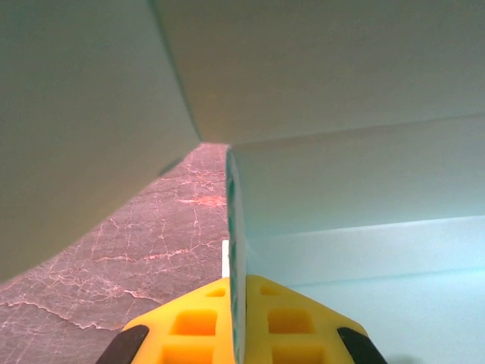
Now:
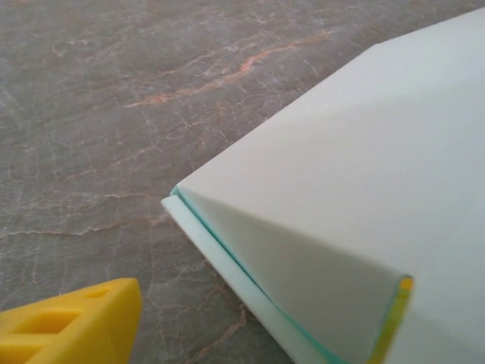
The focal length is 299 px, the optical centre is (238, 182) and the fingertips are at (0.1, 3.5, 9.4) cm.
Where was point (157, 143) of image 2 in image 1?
[195, 248]
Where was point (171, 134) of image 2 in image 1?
[212, 242]
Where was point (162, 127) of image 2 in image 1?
[207, 231]
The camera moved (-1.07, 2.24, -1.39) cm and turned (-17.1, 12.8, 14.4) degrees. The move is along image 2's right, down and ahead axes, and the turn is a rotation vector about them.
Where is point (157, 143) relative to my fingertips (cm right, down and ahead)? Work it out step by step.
Match in image 1: (195, 248)
Lens distortion: small
Corrected for the turn = (195, 248) rotated by (17.1, -12.8, -14.4) degrees = (133, 177)
Shift in y = 177 - 143 = 34 px
Pixels from centre = 177 - 182 = -5 px
Depth = (focal length * move down - pixels from centre * move ahead) / shift = (299 * 2.24 - (-5) * (-1.39)) / 34 = (669.76 - 6.95) / 34 = 662.81 / 34 = 19.5 cm
Right of the camera = (x - centre x) * depth / focal length = (157 - 238) * 19.5 / 299 = -5.3 cm
Down from the camera = (y - centre y) * depth / focal length = (143 - 182) * 19.5 / 299 = -2.5 cm
From the fingertips = (right, down, depth) - fingertips = (-5.3, -2.5, 19.5) - (0.1, 3.5, 9.4) = (-5.4, -6.0, 10.1) cm
Between the fingers? no
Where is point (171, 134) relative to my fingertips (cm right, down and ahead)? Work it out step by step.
Match in image 1: (212, 242)
Lens distortion: small
Corrected for the turn = (212, 242) rotated by (17.1, -12.8, -14.4) degrees = (149, 166)
Shift in y = 166 - 134 = 32 px
Pixels from centre = 166 - 182 = -16 px
Depth = (focal length * move down - pixels from centre * move ahead) / shift = (299 * 2.24 - (-16) * (-1.39)) / 32 = (669.76 - 22.24) / 32 = 647.52 / 32 = 20.2 cm
Right of the camera = (x - centre x) * depth / focal length = (171 - 238) * 20.2 / 299 = -4.5 cm
Down from the camera = (y - centre y) * depth / focal length = (134 - 182) * 20.2 / 299 = -3.2 cm
From the fingertips = (right, down, depth) - fingertips = (-4.5, -3.2, 20.2) - (0.1, 3.5, 9.4) = (-4.6, -6.7, 10.8) cm
Between the fingers? no
